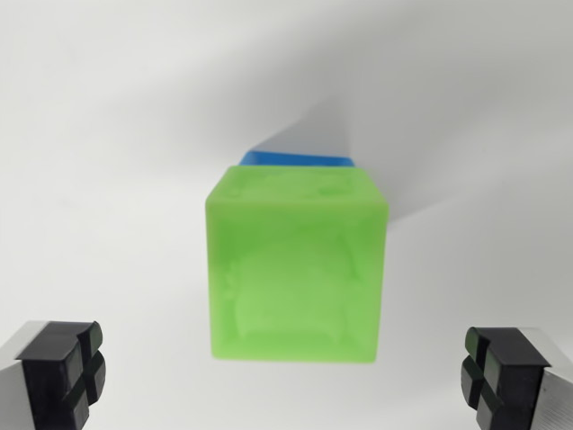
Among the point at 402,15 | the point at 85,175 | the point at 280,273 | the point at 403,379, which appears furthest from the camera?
the point at 403,379

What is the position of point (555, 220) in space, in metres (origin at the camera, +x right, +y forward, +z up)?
(0.140, 0.237, -0.003)

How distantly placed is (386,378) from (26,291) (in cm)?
21.0

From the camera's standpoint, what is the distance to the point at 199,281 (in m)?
0.252

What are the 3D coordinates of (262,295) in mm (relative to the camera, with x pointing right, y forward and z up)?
(-8, 142, -25)

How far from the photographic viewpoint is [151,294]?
0.255 meters

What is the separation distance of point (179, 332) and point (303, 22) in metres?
0.178

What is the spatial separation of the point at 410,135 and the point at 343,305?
115mm

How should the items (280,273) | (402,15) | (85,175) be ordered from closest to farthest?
(280,273) → (402,15) → (85,175)

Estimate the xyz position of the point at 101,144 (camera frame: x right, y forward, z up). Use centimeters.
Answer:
(-9.2, 22.9, 3.5)

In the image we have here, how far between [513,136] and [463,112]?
28mm

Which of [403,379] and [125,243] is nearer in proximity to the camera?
[125,243]

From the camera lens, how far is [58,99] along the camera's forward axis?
0.222 metres

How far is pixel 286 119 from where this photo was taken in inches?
8.80

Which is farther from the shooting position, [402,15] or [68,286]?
[68,286]

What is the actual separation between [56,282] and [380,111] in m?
0.196

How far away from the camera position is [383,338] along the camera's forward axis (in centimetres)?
26.1

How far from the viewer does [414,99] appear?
0.220m

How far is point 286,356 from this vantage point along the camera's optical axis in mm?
148

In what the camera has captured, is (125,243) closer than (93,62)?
No

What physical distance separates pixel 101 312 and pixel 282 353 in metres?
0.151

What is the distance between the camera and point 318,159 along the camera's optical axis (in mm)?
227

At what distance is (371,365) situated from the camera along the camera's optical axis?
0.875 ft
